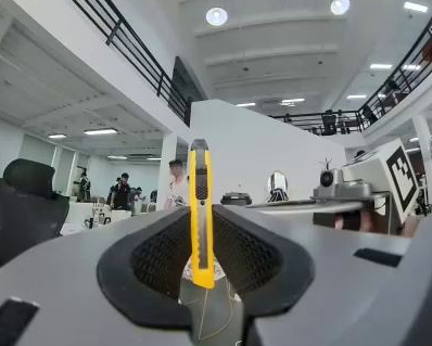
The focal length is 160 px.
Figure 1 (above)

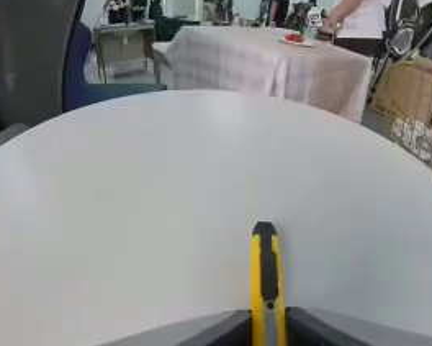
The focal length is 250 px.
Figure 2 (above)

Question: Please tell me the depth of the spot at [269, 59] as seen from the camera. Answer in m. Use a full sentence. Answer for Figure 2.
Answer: As far as I can tell, the spot at [269, 59] is 0.67 m from the camera.

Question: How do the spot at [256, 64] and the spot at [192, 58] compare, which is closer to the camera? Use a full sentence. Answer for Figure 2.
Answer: Looking at the spot at [256, 64] and the spot at [192, 58], what sits nearer the lens is the spot at [256, 64].

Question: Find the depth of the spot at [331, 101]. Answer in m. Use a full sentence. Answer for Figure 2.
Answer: The spot at [331, 101] is at a depth of 0.88 m.

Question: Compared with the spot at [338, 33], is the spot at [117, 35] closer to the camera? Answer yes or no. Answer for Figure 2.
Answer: no

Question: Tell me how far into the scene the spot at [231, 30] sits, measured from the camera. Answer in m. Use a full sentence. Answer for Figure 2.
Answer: The depth of the spot at [231, 30] is 0.99 m.

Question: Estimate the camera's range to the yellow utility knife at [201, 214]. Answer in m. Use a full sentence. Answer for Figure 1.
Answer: The yellow utility knife at [201, 214] is at a depth of 0.12 m.

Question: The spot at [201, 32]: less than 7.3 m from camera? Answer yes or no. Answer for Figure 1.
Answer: yes

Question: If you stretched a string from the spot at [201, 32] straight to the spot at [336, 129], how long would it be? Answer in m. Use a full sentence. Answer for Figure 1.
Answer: Going straight from the spot at [201, 32] to the spot at [336, 129] covers 5.93 m.

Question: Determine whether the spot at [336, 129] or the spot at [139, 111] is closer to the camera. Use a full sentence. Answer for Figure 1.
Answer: Looking at the spot at [336, 129] and the spot at [139, 111], the camera sits closer to the spot at [139, 111].

